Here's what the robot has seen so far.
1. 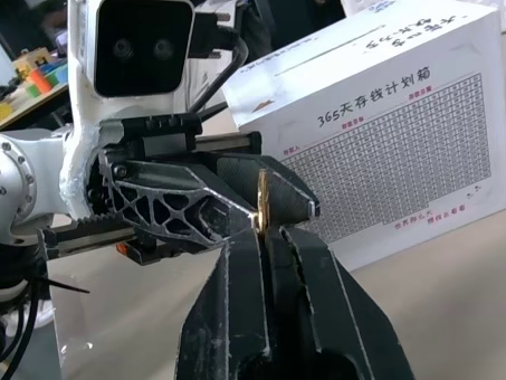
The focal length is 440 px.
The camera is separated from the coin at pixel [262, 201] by 0.10 m.
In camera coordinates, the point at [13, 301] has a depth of 0.31 m.
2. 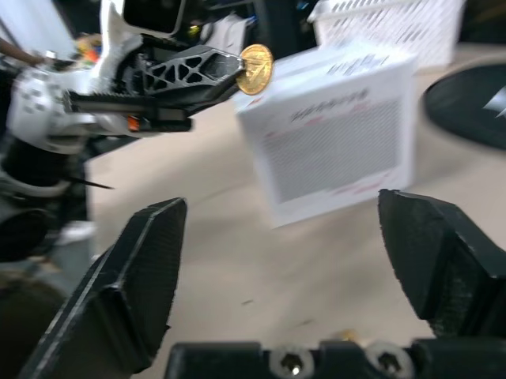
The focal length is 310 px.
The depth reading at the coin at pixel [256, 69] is 0.16 m.
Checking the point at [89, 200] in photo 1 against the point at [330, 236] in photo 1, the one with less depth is the point at [89, 200] in photo 1.
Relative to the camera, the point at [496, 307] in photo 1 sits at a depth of 0.27 m.
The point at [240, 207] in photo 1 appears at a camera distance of 0.12 m.
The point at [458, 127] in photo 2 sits 0.38 m from the camera.
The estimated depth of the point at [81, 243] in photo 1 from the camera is 0.18 m.
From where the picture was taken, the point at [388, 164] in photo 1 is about 0.31 m away.
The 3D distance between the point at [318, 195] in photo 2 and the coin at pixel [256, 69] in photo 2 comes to 0.21 m.
